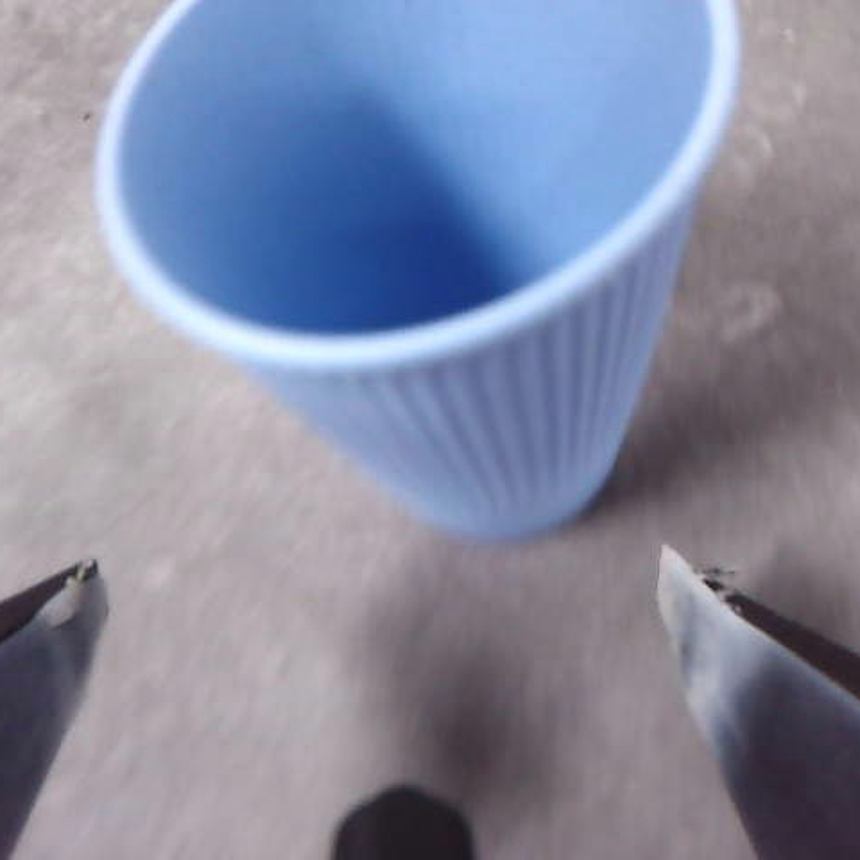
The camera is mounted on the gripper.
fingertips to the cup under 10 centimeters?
Yes
